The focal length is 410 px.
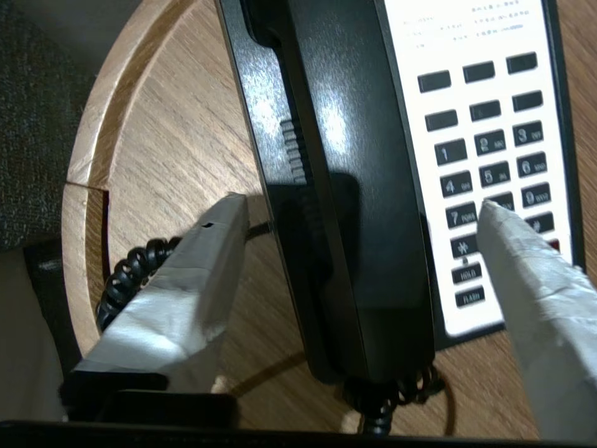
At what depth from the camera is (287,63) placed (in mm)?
160

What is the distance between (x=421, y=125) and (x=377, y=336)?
0.095 meters

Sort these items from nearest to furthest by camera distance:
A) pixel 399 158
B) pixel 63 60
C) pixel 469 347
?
pixel 399 158
pixel 469 347
pixel 63 60

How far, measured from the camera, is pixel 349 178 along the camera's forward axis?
0.158m

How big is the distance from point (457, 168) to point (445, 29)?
0.061m

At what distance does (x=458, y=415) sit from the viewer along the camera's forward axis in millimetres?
232

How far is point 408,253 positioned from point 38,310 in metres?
0.439

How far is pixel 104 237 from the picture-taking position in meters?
0.221

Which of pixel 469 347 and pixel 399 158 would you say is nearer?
pixel 399 158

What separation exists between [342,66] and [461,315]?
0.131m

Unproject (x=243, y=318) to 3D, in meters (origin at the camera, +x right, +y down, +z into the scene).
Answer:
(-0.029, 0.052, 0.223)

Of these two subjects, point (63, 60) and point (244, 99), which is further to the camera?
point (63, 60)

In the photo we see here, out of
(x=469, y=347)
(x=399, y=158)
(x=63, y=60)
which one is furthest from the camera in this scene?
(x=63, y=60)

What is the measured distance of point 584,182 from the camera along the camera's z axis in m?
0.234

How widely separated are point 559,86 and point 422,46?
0.226ft

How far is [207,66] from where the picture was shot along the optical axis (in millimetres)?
223

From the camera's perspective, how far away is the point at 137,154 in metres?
0.220

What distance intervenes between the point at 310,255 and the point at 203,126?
0.314 ft

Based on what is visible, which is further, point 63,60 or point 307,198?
point 63,60

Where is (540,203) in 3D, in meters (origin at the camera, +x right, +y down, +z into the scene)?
(0.117, -0.010, 0.187)

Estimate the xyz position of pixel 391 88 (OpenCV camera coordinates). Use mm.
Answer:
(38, -55, 161)

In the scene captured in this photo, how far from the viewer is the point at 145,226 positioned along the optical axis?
22.0 cm

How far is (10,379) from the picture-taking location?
0.374 metres
